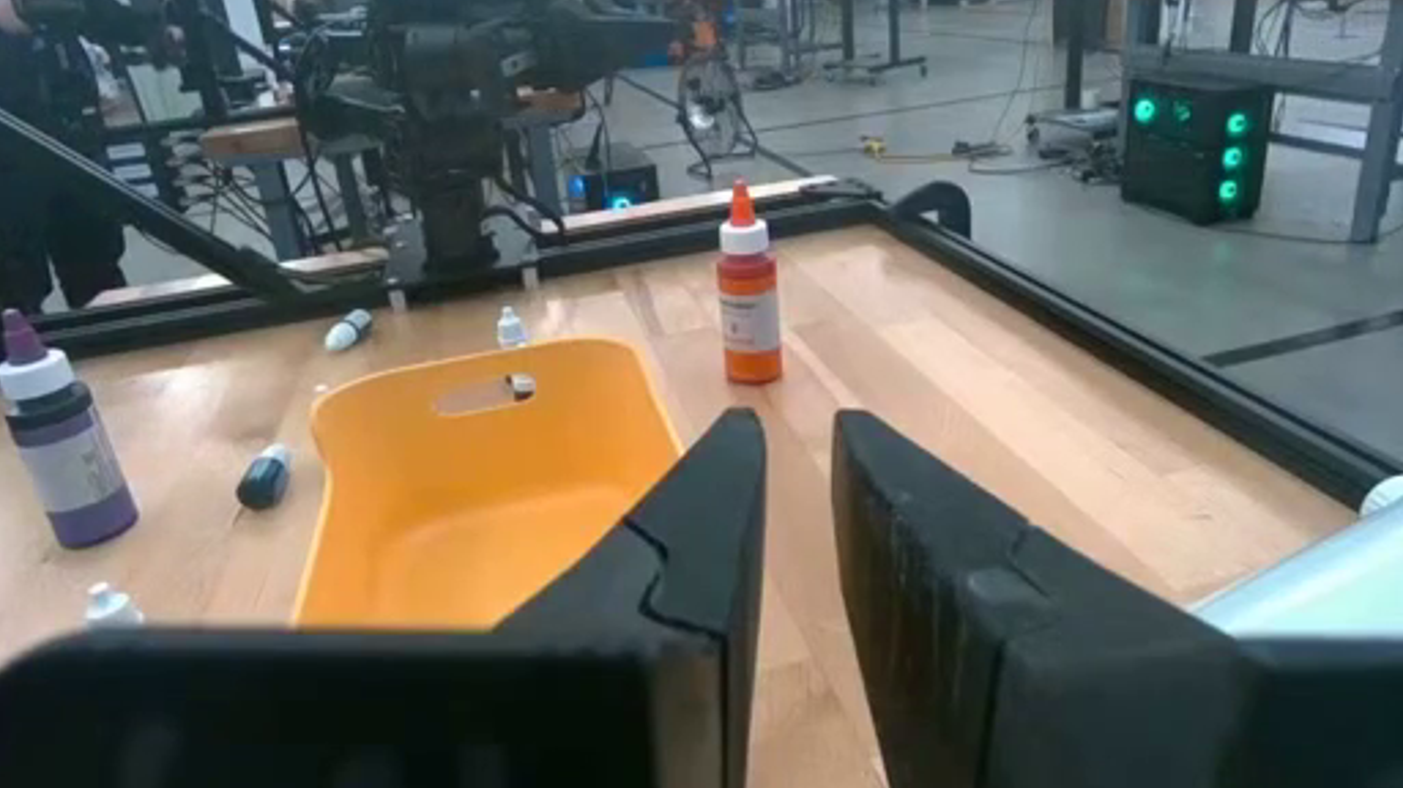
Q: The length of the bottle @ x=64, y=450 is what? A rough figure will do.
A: 5 inches
